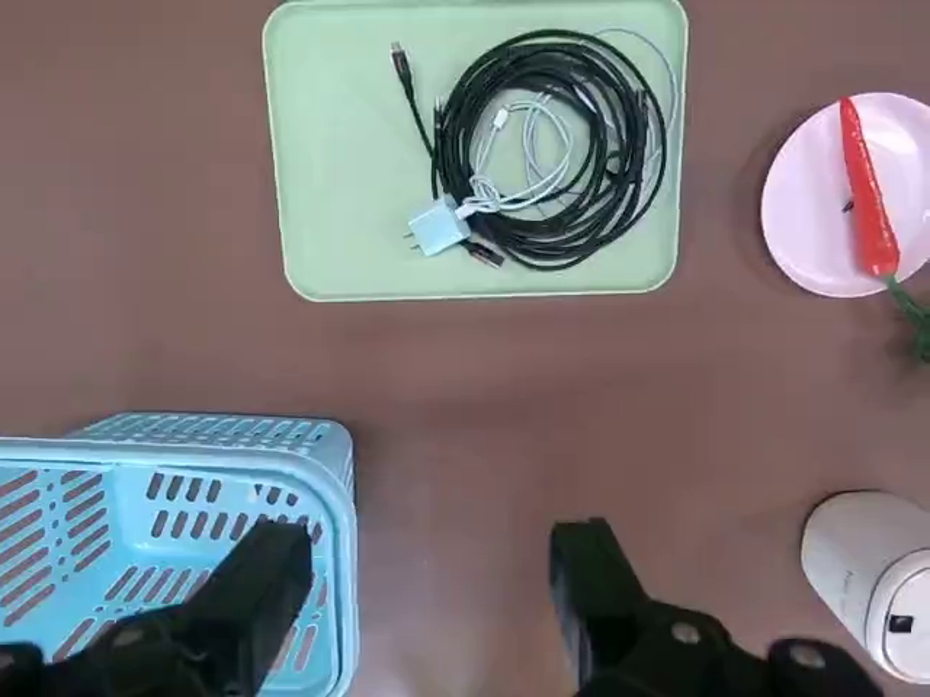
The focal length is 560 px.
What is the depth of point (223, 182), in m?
0.53
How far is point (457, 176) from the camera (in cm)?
51.8
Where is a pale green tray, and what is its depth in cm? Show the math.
Pixel: (349, 173)
Edge pixels: (272, 151), (682, 151)
Apparent size = 682 - 272 = 410 px
Physical size ≈ 38.3 cm
Depth = focal length × physical size / apparent size = 560 × 38.3 / 410 = 52.3 cm
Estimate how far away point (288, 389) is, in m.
0.58
